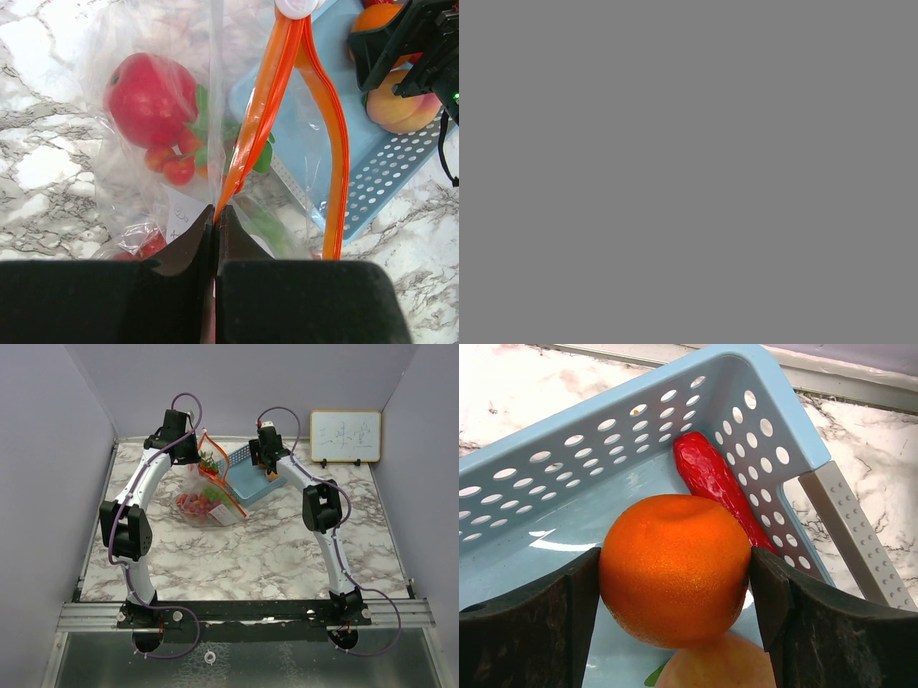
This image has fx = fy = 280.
**Estimate how far from the lens the red apple @ x=150, y=100 is. I need it in centimeters.**
22 centimeters

**Camera-to-spot at x=110, y=48 range? I need it in centimeters.**
28 centimeters

**What's the range from the camera to the spot at x=20, y=179? I need it in centimeters.**
28 centimeters

**Quick one: the spot at x=97, y=58 or the spot at x=350, y=76, which is farther out from the camera?**
the spot at x=350, y=76

**Could you estimate how much farther the spot at x=430, y=313 is from the camera than the spot at x=47, y=253? I need it in centimeters.**
20 centimeters

**How far is the spot at x=430, y=313 to the red apple @ x=150, y=100? I need it in centimeters.**
58 centimeters

**In this picture, how far from the camera is the spot at x=175, y=21? I need it in centimeters.**
30 centimeters

**How far apart are the spot at x=20, y=179 and the spot at x=110, y=48 in real space, point to point? I need it in centimeters.**
16 centimeters

